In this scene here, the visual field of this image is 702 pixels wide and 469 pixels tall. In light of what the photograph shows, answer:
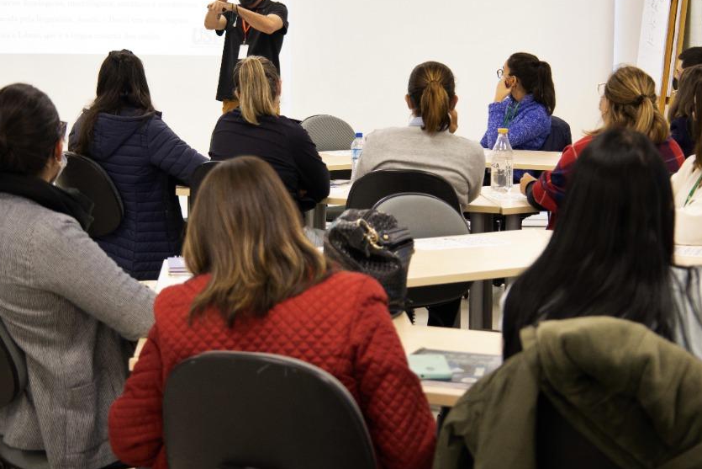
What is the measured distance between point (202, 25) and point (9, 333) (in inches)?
236

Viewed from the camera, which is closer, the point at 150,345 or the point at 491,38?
the point at 150,345

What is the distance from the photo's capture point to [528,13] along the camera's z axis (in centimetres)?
851

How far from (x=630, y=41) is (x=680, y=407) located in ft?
24.1

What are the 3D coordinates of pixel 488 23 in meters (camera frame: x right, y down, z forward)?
(1.05, -1.61, 8.50)

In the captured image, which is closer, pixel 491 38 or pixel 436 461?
pixel 436 461

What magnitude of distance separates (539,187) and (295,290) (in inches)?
98.8

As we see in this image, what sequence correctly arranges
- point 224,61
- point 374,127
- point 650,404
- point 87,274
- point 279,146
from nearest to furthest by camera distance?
point 650,404, point 87,274, point 279,146, point 224,61, point 374,127

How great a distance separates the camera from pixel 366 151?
4599 mm

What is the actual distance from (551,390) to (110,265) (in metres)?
1.32

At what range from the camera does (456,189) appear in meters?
4.53

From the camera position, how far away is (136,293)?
262 cm

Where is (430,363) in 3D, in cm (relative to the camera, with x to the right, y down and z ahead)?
(18, 29, 249)

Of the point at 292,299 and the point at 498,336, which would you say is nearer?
the point at 292,299

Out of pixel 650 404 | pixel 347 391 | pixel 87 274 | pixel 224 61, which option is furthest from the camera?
pixel 224 61

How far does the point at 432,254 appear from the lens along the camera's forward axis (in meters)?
3.60

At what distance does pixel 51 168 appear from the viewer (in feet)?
8.96

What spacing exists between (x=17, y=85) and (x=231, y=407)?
3.93ft

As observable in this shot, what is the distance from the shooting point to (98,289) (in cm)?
257

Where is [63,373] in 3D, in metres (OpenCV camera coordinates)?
(-0.67, 0.32, 2.64)

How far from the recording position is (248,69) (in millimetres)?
4445

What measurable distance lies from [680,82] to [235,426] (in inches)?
151

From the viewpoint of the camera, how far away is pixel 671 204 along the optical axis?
2030 mm
